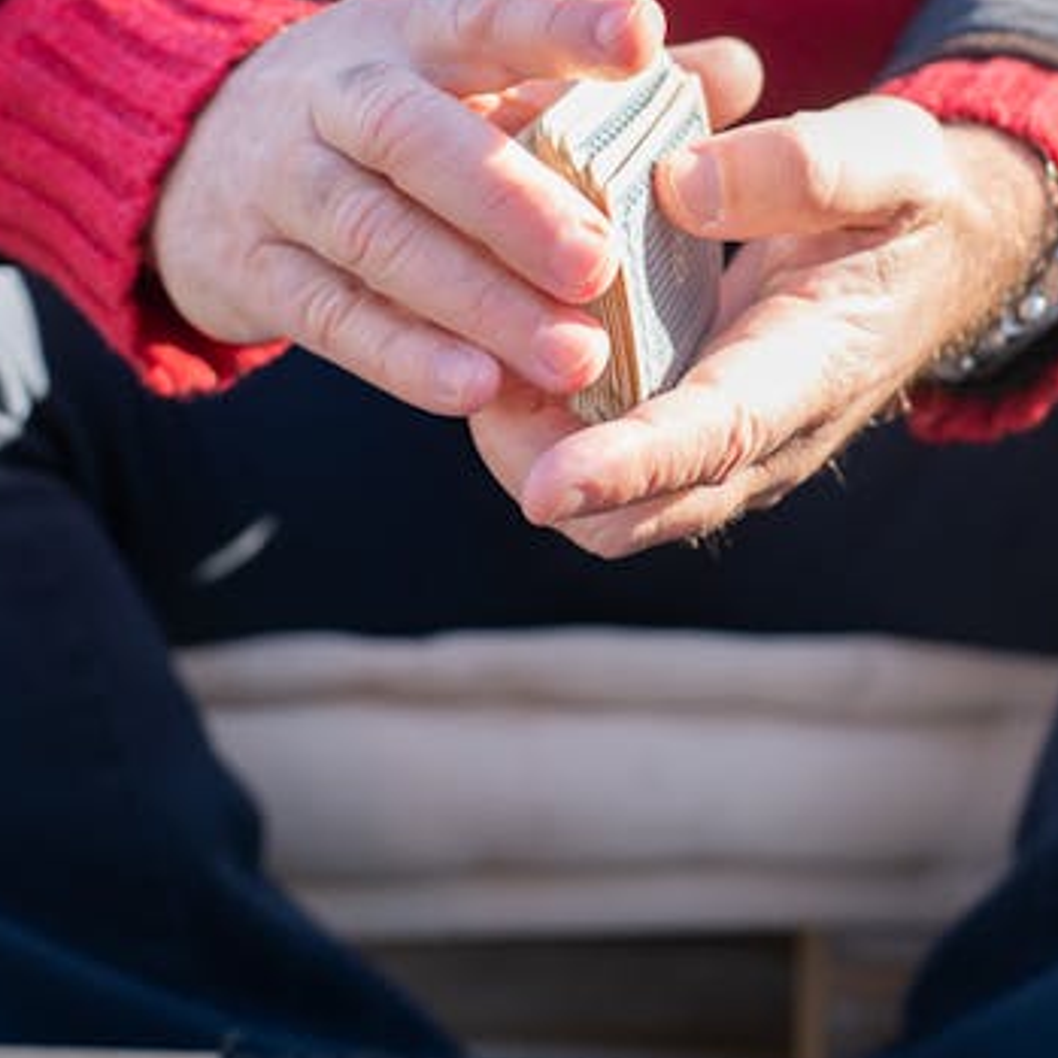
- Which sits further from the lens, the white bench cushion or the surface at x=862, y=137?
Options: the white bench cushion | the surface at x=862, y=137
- the white bench cushion
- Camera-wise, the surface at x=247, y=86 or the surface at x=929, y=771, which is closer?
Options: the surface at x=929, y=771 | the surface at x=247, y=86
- the surface at x=247, y=86
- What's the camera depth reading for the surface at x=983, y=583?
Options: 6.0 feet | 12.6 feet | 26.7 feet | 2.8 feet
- 6.0 feet
